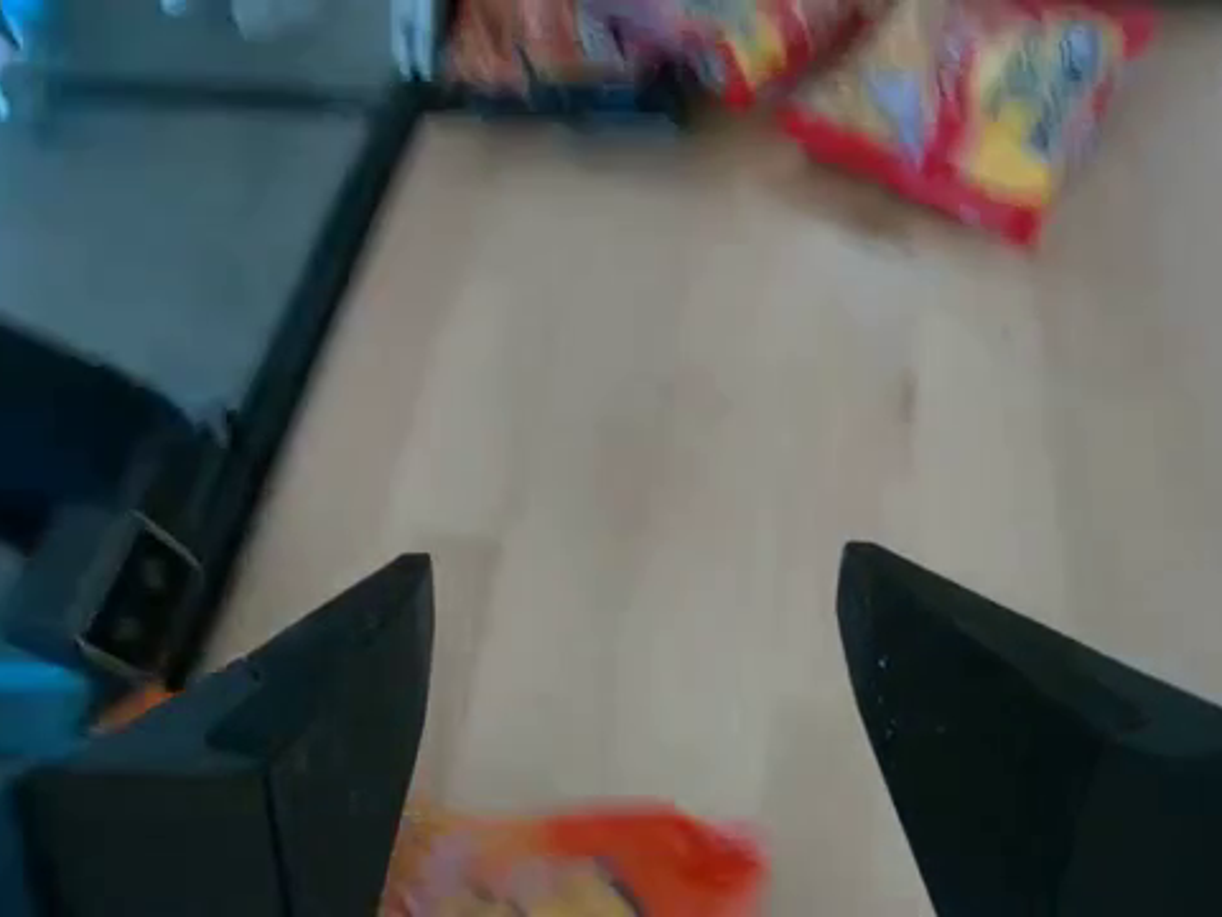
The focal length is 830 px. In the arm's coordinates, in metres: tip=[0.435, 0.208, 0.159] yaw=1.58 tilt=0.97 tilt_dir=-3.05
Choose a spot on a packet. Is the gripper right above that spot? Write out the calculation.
Packet: pixel (955, 110)
Where the gripper would land: (651, 832)
Gap right in the picture ≈ 0.145 m
Gap up in the picture ≈ 0.270 m
Picture right, in the arm's axes = (cos(yaw), sin(yaw)) = (cos(1.58), sin(1.58)) = (-0.009, 1.000)
Picture up, in the arm's axes = (-sin(yaw), cos(yaw)) = (-1.000, -0.009)
Move = gap right × picture right + gap up × picture up = 0.145 × (-0.009, 1.000) + 0.270 × (-1.000, -0.009) = (-0.271, 0.143) m
Target = tip + move = (0.435, 0.208) + (-0.271, 0.143) = (0.164, 0.351) m
Distance to move = √((-0.271)² + 0.143²) = 0.306 m
Lined up (within 0.02 m)? 0.306 ≥ 0.02, so no
